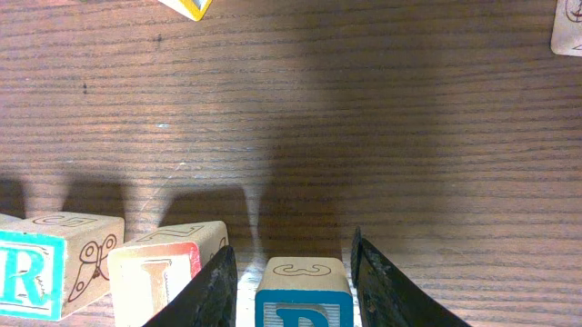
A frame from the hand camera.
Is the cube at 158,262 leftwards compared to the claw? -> yep
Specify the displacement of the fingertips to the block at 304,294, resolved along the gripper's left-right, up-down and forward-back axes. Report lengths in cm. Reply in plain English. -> To get to the block at 304,294: 0.5 centimetres to the right, 0.0 centimetres down and 0.9 centimetres back.
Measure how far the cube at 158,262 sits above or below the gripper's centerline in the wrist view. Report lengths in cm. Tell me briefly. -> A correction of 0.5 centimetres up.
